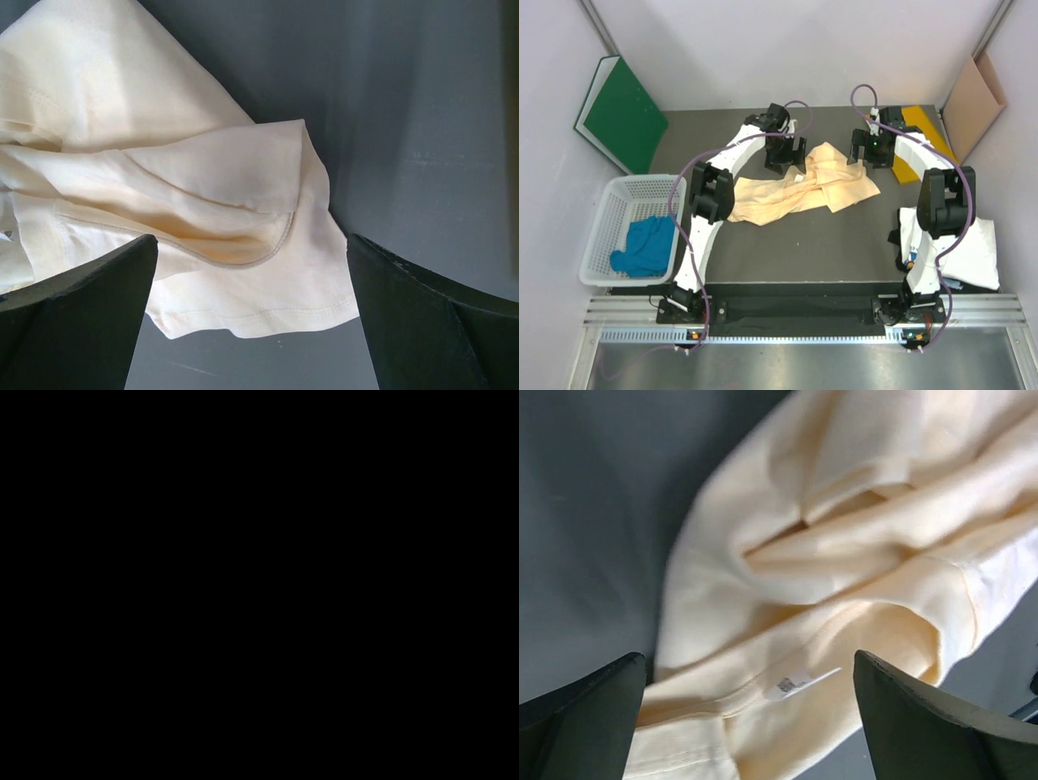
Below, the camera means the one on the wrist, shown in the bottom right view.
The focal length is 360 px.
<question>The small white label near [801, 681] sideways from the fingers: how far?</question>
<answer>Right 2.6 cm</answer>
